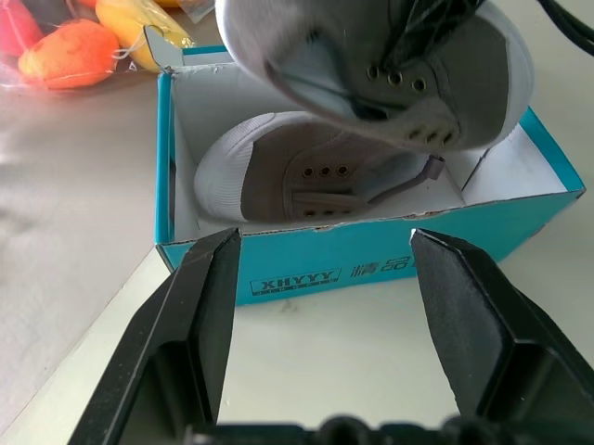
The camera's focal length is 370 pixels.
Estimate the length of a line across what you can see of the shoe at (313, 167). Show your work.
Real size: about 14.4 cm
Endpoints: (198, 167), (441, 167)
Size in pixels = 441 - 198 = 243 px
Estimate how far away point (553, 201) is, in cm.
17.6
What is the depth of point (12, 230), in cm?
22.5
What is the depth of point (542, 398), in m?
0.061
